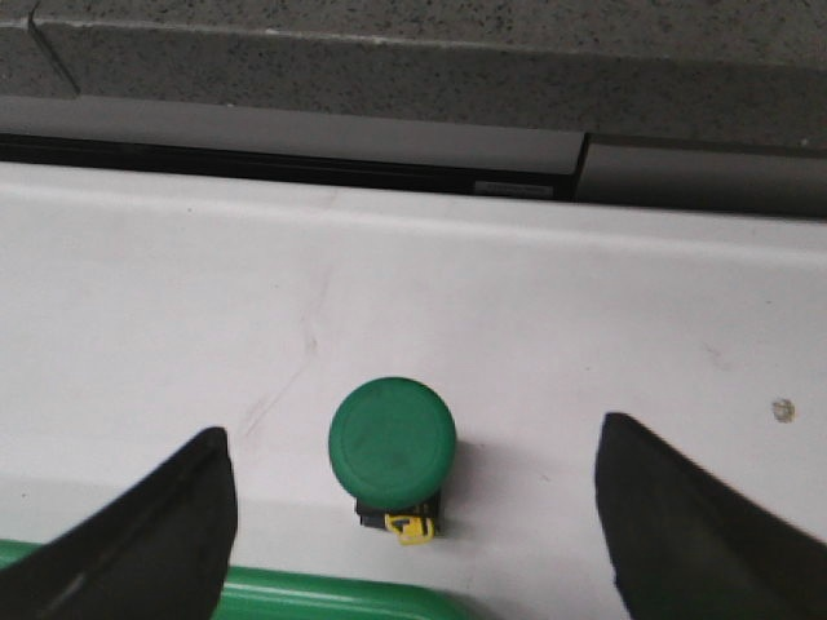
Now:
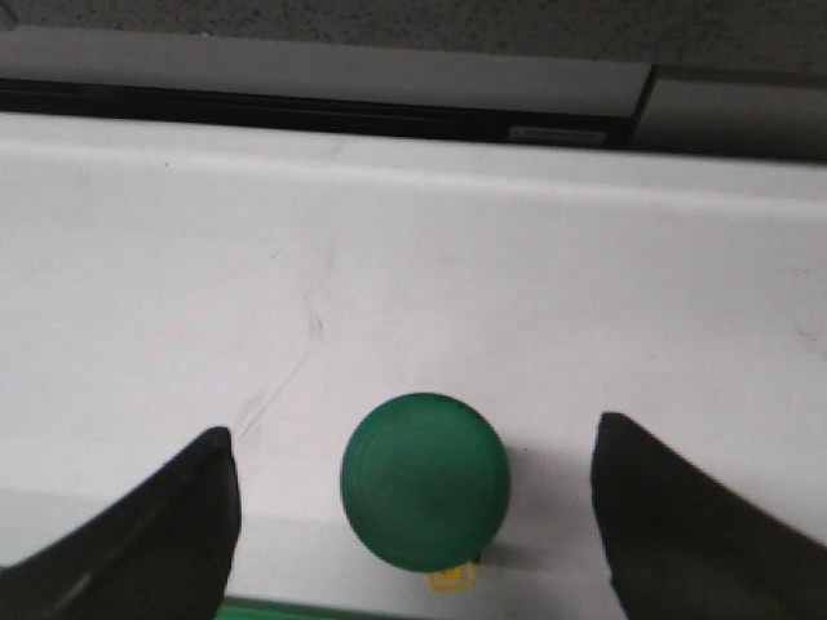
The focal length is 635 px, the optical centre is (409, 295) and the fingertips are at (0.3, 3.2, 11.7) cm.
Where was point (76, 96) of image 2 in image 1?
[118, 152]
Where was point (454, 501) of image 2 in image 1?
[413, 455]
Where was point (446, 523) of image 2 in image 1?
[406, 471]
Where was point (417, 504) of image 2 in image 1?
[385, 457]
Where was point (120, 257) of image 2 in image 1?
[147, 286]
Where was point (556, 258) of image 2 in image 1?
[511, 288]
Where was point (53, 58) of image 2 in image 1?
[103, 122]
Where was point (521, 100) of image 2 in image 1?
[482, 159]
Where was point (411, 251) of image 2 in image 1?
[392, 281]
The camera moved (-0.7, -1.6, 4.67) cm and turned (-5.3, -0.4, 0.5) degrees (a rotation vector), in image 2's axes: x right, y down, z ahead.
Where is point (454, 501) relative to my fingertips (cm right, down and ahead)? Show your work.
Same point in image 1: (413, 455)
Lens distortion: small
Corrected for the turn = (413, 455) rotated by (5.3, 0.4, -0.5) degrees = (418, 394)
Parallax in y = 394 − 501 = -107 px
Pixels from centre = 394 − 295 = 99 px
Depth = (focal length × move down − pixels from centre × move ahead) / parallax = (635 × (-1.6) − 99 × 4.67) / (-107) = (-1016 − 462.33) / (-107) = -1478.33 / (-107) = 13.8 cm
Right of the camera = (x − centre x) × depth / focal length = (454 − 409) × 13.8 / 635 = 1.0 cm
Down from the camera = (y − centre y) × depth / focal length = (501 − 295) × 13.8 / 635 = 4.5 cm
Offset = (right, down, depth) − fingertips = (1.0, 4.5, 13.8) − (0.3, 3.2, 11.7) = (0.7, 1.3, 2.1) cm
Is that point where the fingertips would close? no
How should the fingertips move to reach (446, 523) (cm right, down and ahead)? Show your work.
Same point in image 1: (406, 471)
Lens distortion: small
Corrected for the turn = (406, 471) rotated by (5.3, 0.4, -0.5) degrees = (412, 409)
Parallax in y = 409 − 523 = -114 px
Pixels from centre = 409 − 295 = 114 px
Depth = (focal length × move down − pixels from centre × move ahead) / parallax = (635 × (-1.6) − 114 × 4.67) / (-114) = (-1016 − 532.38) / (-114) = -1548.38 / (-114) = 13.6 cm
Right of the camera = (x − centre x) × depth / focal length = (446 − 409) × 13.6 / 635 = 0.8 cm
Down from the camera = (y − centre y) × depth / focal length = (523 − 295) × 13.6 / 635 = 4.9 cm
Offset = (right, down, depth) − fingertips = (0.8, 4.9, 13.6) − (0.3, 3.2, 11.7) = (0.5, 1.7, 1.9) cm
Is that point where the fingertips would close? no
